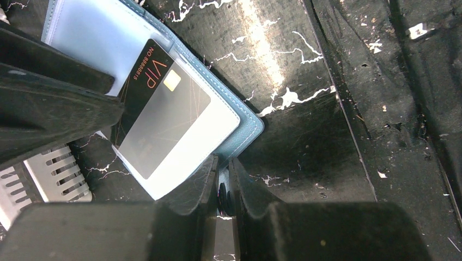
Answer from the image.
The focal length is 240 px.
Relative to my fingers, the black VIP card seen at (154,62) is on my left.
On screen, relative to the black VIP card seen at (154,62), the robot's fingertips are lower.
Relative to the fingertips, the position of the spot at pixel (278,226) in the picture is lower.
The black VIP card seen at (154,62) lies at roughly 14.3 cm from the camera.
